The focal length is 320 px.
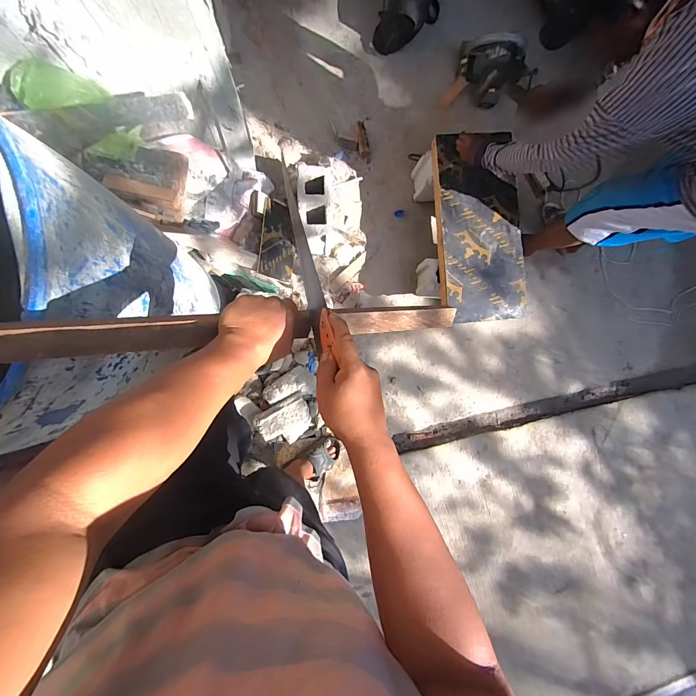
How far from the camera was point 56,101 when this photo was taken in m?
0.716

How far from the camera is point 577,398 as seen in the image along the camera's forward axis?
1455 millimetres

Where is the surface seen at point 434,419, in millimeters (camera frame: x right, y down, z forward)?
(378, 315, 1386)

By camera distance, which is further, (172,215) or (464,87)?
(464,87)

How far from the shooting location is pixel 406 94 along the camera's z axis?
1452mm

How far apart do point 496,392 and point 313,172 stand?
117.5 centimetres

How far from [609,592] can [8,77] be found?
268.6cm

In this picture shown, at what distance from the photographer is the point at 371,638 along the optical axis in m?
0.292

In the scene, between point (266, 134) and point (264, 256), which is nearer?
point (264, 256)

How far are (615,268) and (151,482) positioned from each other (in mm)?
1905

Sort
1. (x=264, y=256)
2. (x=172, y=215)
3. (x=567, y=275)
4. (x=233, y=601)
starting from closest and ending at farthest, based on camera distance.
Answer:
(x=233, y=601) → (x=172, y=215) → (x=264, y=256) → (x=567, y=275)

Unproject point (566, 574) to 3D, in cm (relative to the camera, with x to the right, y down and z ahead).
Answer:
(98.0, 101.3, 141.4)

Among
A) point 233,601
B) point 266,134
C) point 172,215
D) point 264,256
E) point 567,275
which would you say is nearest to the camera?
point 233,601

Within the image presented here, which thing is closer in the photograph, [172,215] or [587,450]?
[172,215]

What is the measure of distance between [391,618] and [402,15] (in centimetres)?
189.7

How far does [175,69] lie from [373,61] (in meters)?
1.015

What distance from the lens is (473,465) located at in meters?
1.389

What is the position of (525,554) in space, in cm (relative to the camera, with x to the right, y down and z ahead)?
(78.6, 91.5, 139.9)

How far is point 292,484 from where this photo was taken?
0.755 m

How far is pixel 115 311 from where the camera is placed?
0.505 m

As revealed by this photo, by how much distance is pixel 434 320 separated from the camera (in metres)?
0.624

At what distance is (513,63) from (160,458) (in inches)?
75.63

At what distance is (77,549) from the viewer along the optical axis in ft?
0.642
